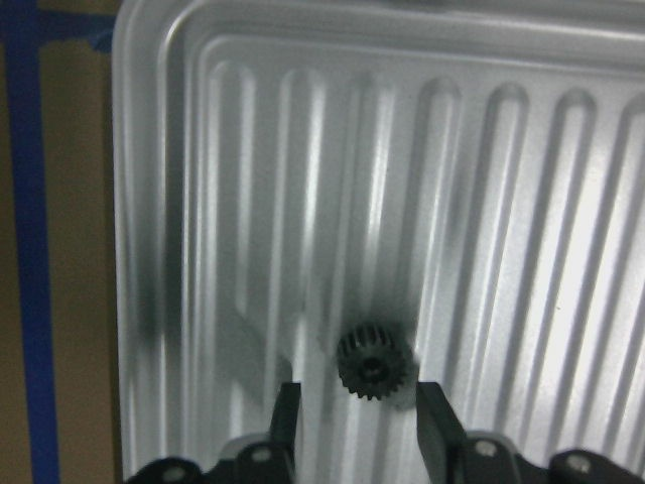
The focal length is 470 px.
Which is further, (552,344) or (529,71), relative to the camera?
(552,344)

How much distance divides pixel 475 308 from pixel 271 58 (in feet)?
0.33

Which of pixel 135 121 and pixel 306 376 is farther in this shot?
pixel 306 376

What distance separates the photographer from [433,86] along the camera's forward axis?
13.8cm

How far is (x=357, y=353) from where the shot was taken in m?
0.14

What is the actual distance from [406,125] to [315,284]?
57mm

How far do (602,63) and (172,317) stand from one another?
0.503 ft

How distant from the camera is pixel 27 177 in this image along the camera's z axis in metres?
0.14

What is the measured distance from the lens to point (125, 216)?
0.471 ft

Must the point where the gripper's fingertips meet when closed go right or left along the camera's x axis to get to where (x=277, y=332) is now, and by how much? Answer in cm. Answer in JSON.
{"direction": "left", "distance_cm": 2.7}

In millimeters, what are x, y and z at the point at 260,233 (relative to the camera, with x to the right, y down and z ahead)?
(-20, -3, 148)

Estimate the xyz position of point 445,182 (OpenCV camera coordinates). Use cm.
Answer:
(3.8, -1.9, 14.5)

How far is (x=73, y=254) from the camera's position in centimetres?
15.0

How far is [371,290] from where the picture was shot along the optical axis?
15.3 centimetres

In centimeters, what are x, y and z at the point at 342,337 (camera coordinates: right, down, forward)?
(0.6, 3.1, 15.5)

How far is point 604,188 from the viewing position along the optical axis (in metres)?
0.15

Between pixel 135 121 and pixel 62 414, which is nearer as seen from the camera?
pixel 135 121

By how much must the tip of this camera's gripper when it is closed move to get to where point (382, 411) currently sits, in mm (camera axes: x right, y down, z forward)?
(8, 2, 4)

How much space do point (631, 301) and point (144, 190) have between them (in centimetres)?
16.2

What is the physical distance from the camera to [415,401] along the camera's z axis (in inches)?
6.41

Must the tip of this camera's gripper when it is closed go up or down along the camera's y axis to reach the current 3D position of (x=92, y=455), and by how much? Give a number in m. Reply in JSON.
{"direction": "down", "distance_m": 0.019}

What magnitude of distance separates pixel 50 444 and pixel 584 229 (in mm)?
197

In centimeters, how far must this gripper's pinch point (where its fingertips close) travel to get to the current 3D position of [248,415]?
3.8

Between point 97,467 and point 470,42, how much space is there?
18.9cm

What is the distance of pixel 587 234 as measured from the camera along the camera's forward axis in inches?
5.92
